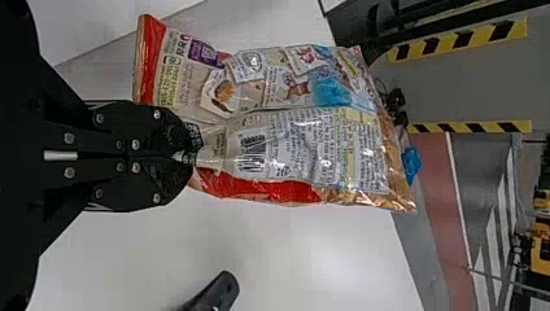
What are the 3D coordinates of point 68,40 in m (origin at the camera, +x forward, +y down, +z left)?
(0.576, -0.235, 0.436)

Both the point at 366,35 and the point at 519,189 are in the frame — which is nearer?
the point at 366,35

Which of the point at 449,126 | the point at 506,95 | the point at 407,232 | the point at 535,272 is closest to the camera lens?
the point at 506,95

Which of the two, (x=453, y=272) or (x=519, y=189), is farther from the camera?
(x=519, y=189)

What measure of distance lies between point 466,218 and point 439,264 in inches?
39.66

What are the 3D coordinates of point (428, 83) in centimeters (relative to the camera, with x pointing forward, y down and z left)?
(200.3, -50.7, -106.8)

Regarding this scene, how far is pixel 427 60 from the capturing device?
6.350 ft

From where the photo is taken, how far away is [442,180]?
10.116 ft

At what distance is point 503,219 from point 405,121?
482.3 cm

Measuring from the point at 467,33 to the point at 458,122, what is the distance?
0.616 meters

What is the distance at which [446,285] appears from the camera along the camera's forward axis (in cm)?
330.8

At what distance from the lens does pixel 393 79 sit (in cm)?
215.1

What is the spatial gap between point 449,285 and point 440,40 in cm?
298.5

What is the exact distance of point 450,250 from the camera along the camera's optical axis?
131.92 inches

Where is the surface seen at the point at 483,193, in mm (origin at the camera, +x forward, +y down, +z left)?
(4230, 599, -3086)

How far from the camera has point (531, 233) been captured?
650.8 cm

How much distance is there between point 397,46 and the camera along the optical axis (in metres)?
2.051

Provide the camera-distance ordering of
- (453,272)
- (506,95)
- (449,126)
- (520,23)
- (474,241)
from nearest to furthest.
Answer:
(520,23) → (506,95) → (449,126) → (453,272) → (474,241)

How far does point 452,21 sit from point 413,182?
1532 mm

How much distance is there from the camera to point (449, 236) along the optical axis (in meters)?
3.303

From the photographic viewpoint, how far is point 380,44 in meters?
1.307

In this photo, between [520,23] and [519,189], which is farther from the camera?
[519,189]

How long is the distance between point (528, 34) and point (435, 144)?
1482 millimetres
